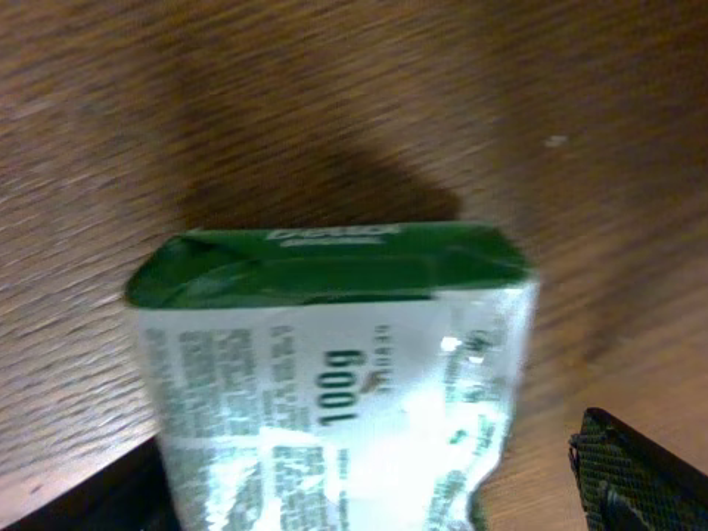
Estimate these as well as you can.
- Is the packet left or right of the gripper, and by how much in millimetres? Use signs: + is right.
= -6
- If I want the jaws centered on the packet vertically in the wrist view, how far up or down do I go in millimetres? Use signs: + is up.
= +41
